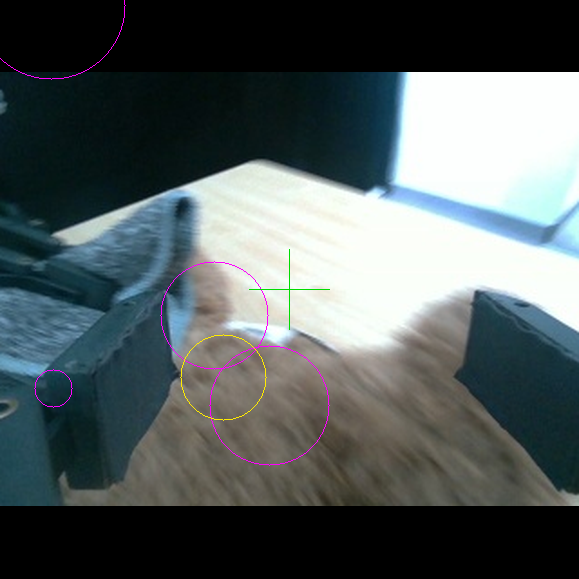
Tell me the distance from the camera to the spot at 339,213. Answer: 0.513 metres
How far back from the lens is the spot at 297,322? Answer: 0.345 metres
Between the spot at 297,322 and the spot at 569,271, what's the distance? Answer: 0.281 metres
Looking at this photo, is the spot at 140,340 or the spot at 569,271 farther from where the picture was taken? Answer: The spot at 569,271
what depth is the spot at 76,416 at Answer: 0.062 metres
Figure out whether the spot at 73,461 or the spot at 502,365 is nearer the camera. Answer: The spot at 73,461
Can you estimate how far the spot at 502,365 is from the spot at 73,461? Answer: 0.085 metres
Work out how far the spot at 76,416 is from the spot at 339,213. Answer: 0.477 metres
